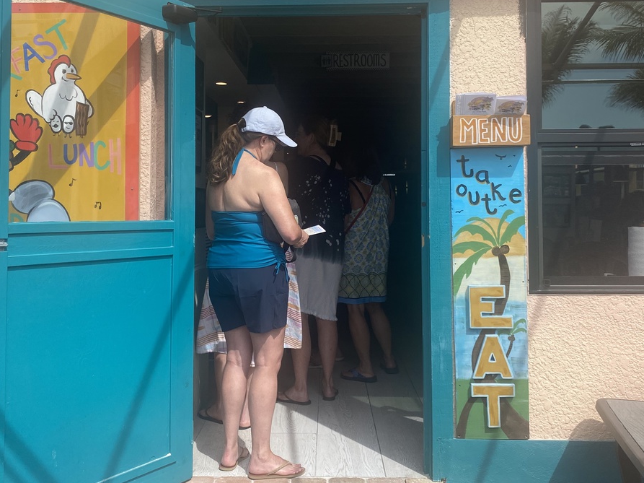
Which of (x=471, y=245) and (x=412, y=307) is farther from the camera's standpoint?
(x=412, y=307)

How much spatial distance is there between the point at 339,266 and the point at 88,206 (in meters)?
1.87

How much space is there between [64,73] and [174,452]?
1.81 metres

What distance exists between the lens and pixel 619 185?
10.9ft

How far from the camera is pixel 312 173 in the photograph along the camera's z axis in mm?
4430

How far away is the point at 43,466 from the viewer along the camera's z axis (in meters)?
2.67

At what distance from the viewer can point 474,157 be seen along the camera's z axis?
10.5 ft

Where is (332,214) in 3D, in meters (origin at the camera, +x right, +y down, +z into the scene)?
(0.06, -0.18, 4.42)

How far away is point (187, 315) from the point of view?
126 inches

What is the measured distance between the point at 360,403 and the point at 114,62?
8.49 feet

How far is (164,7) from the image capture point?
118 inches

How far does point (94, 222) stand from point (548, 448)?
2310 millimetres

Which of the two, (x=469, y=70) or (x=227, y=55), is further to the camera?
(x=227, y=55)

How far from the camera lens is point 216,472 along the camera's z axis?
3436 mm

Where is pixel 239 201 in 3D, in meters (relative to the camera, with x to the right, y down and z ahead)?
(-0.39, -0.19, 3.20)

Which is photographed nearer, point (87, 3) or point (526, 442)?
point (87, 3)

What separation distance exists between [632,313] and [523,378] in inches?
23.2

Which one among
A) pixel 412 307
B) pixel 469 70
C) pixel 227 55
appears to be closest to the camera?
pixel 469 70

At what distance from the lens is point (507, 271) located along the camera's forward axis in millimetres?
3236

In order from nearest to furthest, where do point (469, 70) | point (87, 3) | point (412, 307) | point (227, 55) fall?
point (87, 3) → point (469, 70) → point (227, 55) → point (412, 307)

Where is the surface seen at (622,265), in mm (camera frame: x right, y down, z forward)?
(1457, 112, 3360)

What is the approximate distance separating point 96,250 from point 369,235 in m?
2.32

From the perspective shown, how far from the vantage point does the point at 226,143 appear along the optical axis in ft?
10.7
